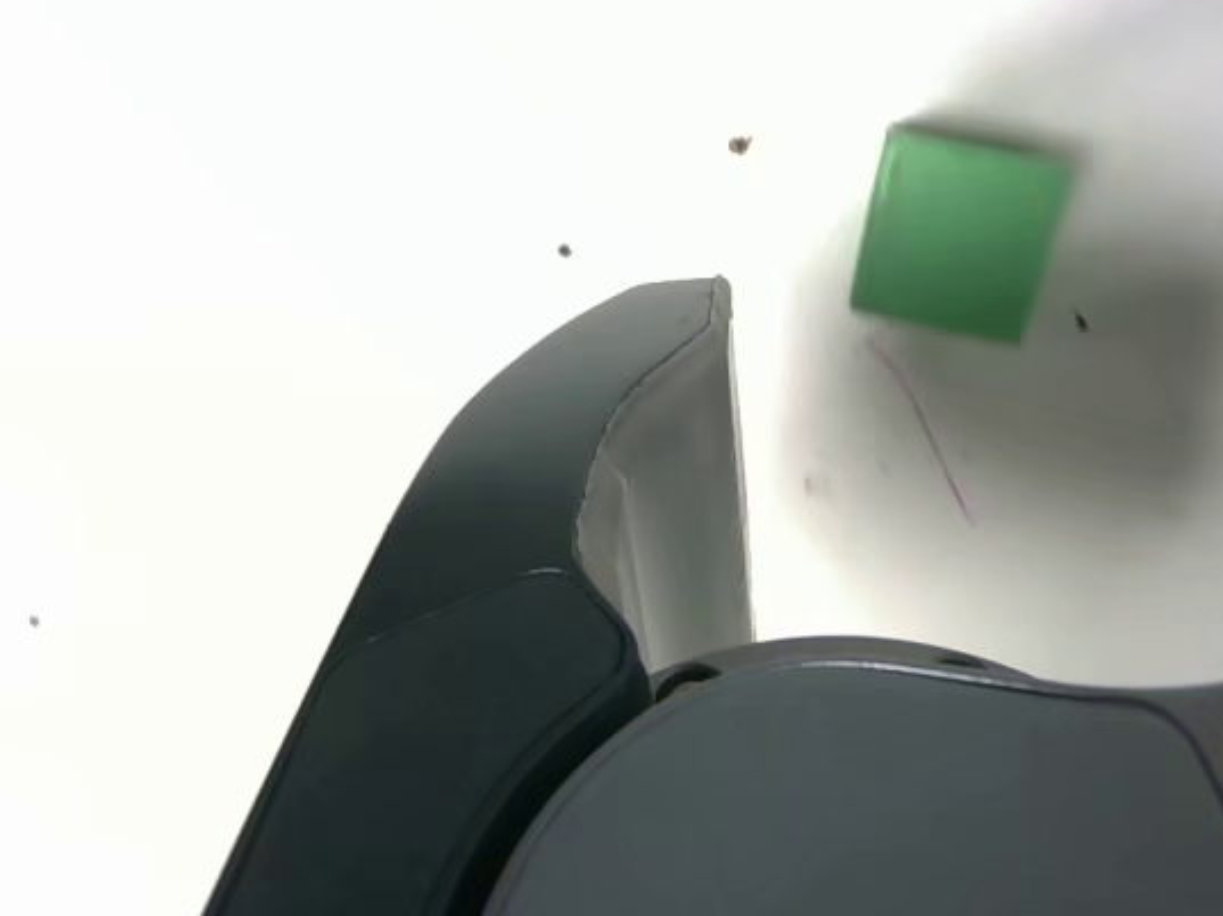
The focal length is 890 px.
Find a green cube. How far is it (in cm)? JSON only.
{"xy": [964, 215], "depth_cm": 18.8}
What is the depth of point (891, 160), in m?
0.187
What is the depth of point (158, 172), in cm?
26.1
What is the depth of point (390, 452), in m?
0.277
